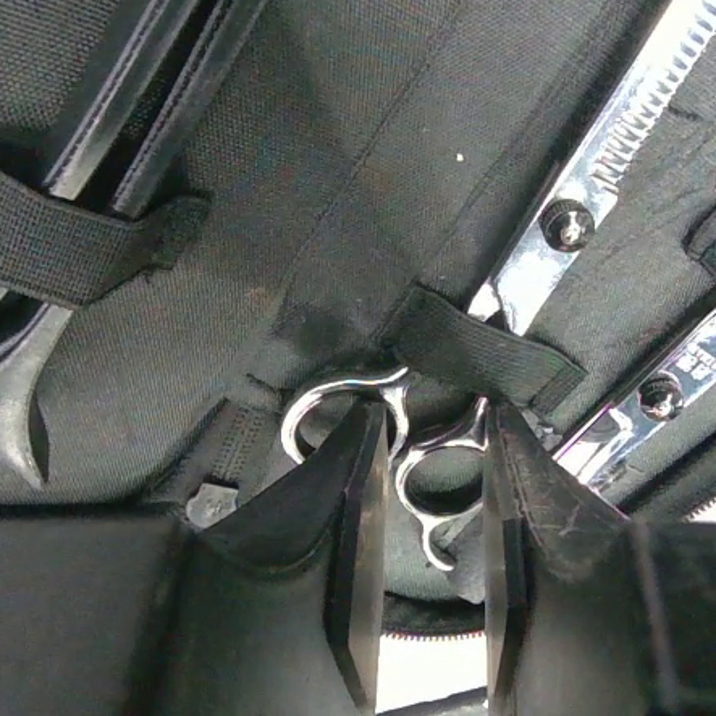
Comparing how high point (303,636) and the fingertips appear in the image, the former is lower.
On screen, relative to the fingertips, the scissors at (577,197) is higher.
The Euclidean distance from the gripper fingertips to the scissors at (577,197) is 2in.
